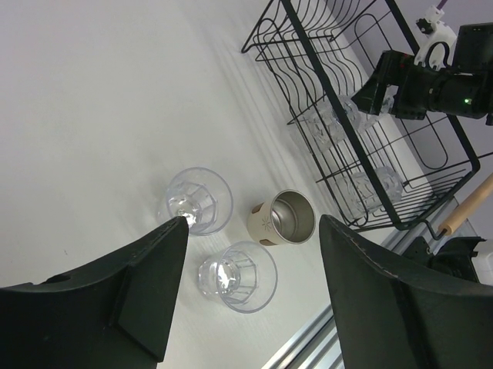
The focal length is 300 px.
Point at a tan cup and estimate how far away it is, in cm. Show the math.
Location: (283, 219)
Opposite edges: (248, 219), (314, 215)
Span in pixels = sqrt((314 - 248)**2 + (219 - 215)**2) = 66 px
Actual span ~ 10.0 cm
Distance = focal length * actual span / span in pixels = 300 * 10.0 / 66 = 45.5 cm
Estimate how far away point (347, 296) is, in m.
0.10
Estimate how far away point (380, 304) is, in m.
0.08
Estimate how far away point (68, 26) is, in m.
0.43
